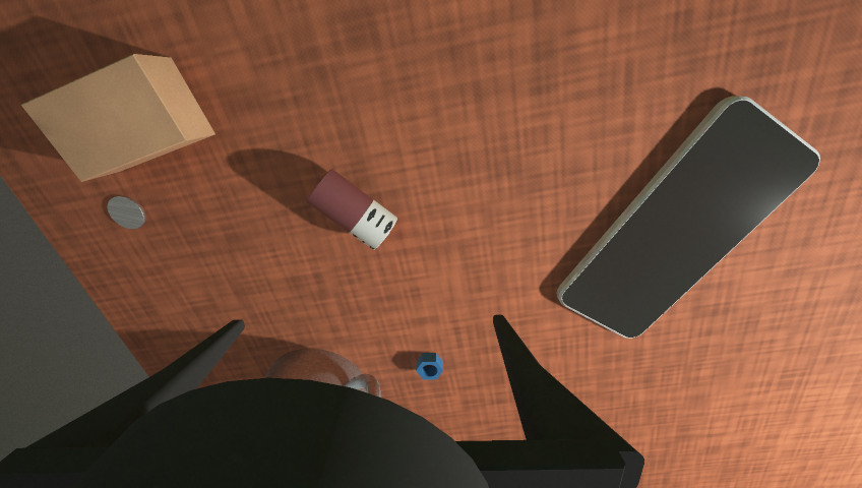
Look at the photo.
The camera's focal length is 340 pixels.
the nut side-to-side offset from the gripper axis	right: 2.2 centimeters
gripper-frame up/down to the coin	up: 1.0 centimeters
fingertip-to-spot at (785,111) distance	26.1 centimeters
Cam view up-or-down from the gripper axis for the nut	down
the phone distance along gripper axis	10.1 centimeters
